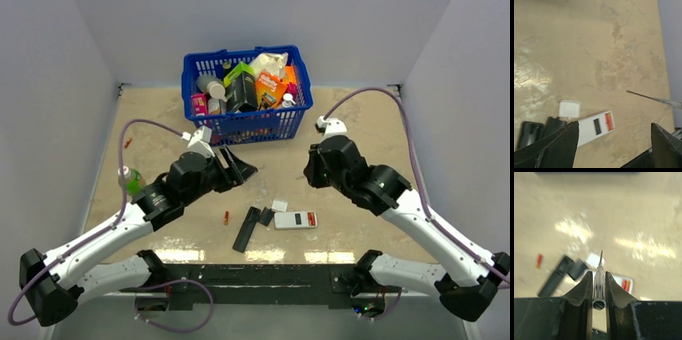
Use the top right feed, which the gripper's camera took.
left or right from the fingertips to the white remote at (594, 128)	Left.
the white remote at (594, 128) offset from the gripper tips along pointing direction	13.3 centimetres.
